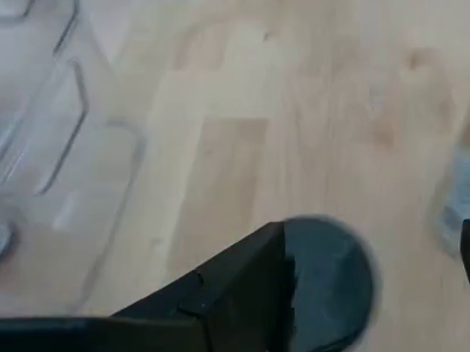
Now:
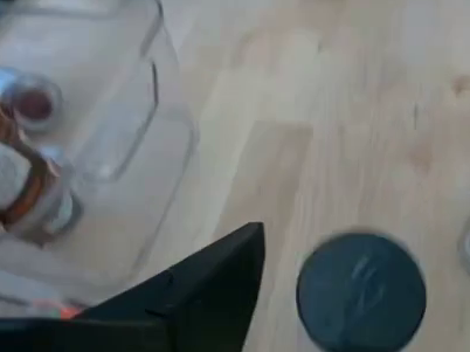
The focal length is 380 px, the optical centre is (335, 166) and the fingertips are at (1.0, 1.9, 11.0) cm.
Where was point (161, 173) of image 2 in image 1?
[106, 185]
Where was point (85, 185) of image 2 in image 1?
[16, 208]
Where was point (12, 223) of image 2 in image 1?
out of view
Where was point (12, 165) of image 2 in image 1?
out of view
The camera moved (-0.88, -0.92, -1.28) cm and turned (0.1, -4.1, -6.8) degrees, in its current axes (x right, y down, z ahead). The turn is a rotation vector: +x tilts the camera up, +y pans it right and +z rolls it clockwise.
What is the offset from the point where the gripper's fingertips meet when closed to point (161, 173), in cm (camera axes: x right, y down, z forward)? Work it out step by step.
Same point in image 1: (106, 185)
Lens distortion: small, but the parallax is too slight for a reliable depth
Depth ≈ 28.3 cm
Right of the camera = (x − centre x) × depth / focal length = (161 − 335) × 28.3 / 380 = -13.0 cm
Down from the camera = (y − centre y) × depth / focal length = (173 − 166) × 28.3 / 380 = 0.5 cm
Offset = (right, down, depth) − fingertips = (-13.0, 0.5, 28.3) − (1.0, 1.9, 11.0) = (-14.0, -1.4, 17.3) cm
Is that point where the fingertips would close? no
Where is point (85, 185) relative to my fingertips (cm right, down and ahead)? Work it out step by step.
Same point in image 1: (16, 208)
Lens distortion: small, but the parallax is too slight for a reliable depth
Depth ≈ 27.9 cm
Right of the camera = (x − centre x) × depth / focal length = (85 − 335) × 27.9 / 380 = -18.4 cm
Down from the camera = (y − centre y) × depth / focal length = (185 − 166) × 27.9 / 380 = 1.4 cm
Offset = (right, down, depth) − fingertips = (-18.4, 1.4, 27.9) − (1.0, 1.9, 11.0) = (-19.4, -0.5, 16.9) cm
Is that point where the fingertips would close? no
